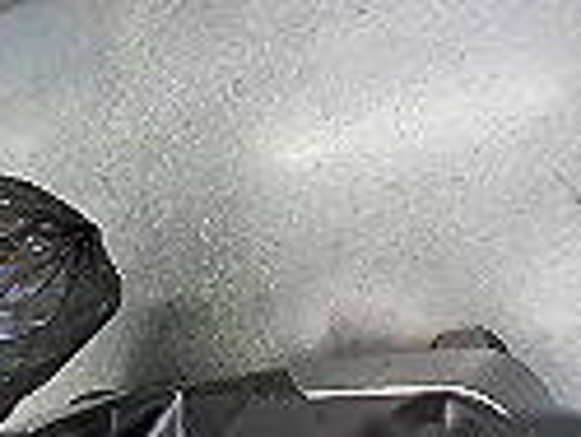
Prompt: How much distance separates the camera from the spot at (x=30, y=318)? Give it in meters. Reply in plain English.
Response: The spot at (x=30, y=318) sits 0.416 meters from the camera.

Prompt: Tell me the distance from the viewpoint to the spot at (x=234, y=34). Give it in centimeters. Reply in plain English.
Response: Relative to the camera, the spot at (x=234, y=34) sits at a depth of 78.3 centimeters.

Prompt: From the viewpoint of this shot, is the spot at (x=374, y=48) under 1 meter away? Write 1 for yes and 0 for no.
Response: 1

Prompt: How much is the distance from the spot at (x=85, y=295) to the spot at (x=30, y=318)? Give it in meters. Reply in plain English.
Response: Taking depth into account, the spot at (x=85, y=295) and the spot at (x=30, y=318) are 0.063 meters apart.

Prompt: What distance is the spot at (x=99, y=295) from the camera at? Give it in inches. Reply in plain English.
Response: The spot at (x=99, y=295) lies at roughly 19.1 inches from the camera.

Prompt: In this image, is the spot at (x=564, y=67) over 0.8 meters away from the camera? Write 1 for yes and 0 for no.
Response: 0

